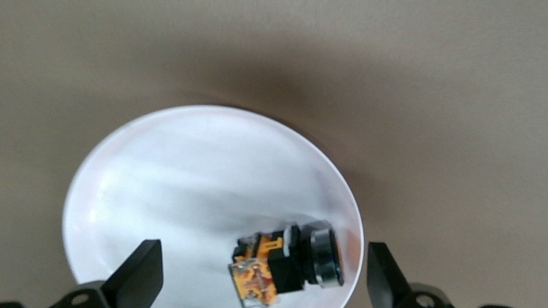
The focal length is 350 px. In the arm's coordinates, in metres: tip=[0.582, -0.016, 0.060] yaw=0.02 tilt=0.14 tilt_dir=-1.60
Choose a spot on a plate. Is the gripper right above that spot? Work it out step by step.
Plate: at (172, 177)
Going straight down, the gripper lands at: (273, 196)
Gap right in the image ≈ -0.062 m
Gap up in the image ≈ 0.013 m
Image right, in the arm's axes = (cos(yaw), sin(yaw)) = (cos(0.02), sin(0.02)) = (1.000, 0.020)
Image up, in the arm's axes = (-sin(yaw), cos(yaw)) = (-0.020, 1.000)
Move = gap right × image right + gap up × image up = -0.062 × (1.000, 0.020) + 0.013 × (-0.020, 1.000) = (-0.062, 0.012) m
New position = tip + move = (0.582, -0.016) + (-0.062, 0.012) = (0.520, -0.004) m
Distance to move = √((-0.062)² + 0.012²) = 0.063 m
Lined up (within 0.02 m)? 0.063 ≥ 0.02, so no
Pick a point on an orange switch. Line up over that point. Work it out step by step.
Orange switch: at (283, 266)
Going straight down, the gripper lands at: (273, 196)
Gap right in the image ≈ 0.006 m
Gap up in the image ≈ -0.031 m
Image right, in the arm's axes = (cos(yaw), sin(yaw)) = (cos(0.02), sin(0.02)) = (1.000, 0.020)
Image up, in the arm's axes = (-sin(yaw), cos(yaw)) = (-0.020, 1.000)
Move = gap right × image right + gap up × image up = 0.006 × (1.000, 0.020) + (-0.031) × (-0.020, 1.000) = (0.007, -0.031) m
New position = tip + move = (0.582, -0.016) + (0.007, -0.031) = (0.589, -0.047) m
Distance to move = √(0.007² + (-0.031)²) = 0.032 m
Lined up to begin with (within 0.02 m)? 0.032 ≥ 0.02, so no
